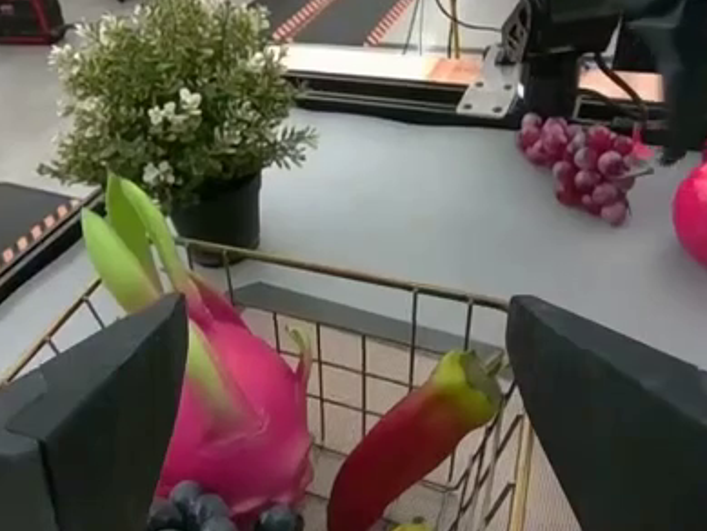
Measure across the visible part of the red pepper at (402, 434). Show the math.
True size ≈ 3.2 cm
Edges: (383, 415), (435, 467)
Size in the image = √((435 − 383)² + (467 − 415)²) = 74 px
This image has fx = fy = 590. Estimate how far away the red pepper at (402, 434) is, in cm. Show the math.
Distance from the camera = focal length × true size ÷ size in the image = 590 × 3.2 ÷ 74 = 25.5 cm
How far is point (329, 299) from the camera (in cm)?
44.7
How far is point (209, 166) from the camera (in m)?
0.394
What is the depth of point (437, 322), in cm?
41.7
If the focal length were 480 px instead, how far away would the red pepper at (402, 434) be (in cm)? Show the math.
Distance from the camera = focal length × true size ÷ size in the image = 480 × 3.2 ÷ 74 = 20.8 cm
